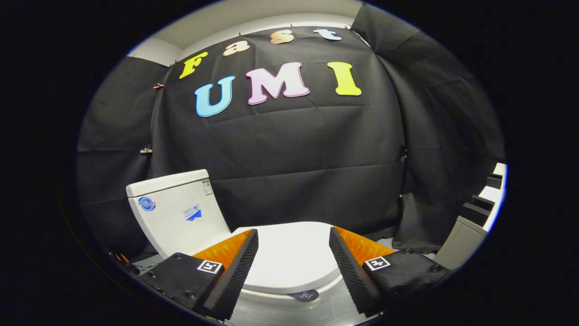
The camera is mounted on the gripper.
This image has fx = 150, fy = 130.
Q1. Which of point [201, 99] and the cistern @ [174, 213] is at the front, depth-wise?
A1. cistern @ [174, 213]

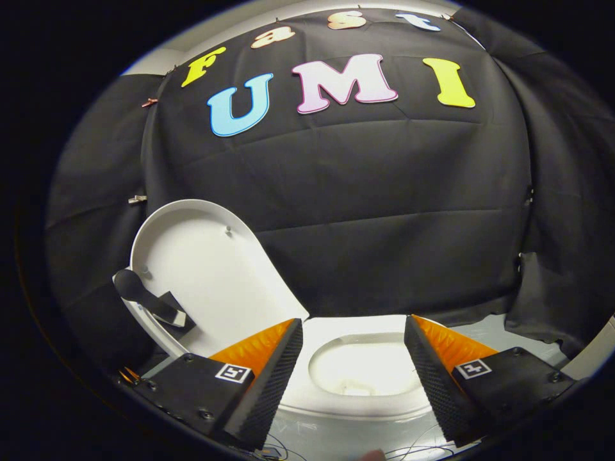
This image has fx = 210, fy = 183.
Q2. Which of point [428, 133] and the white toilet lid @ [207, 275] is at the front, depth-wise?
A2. white toilet lid @ [207, 275]

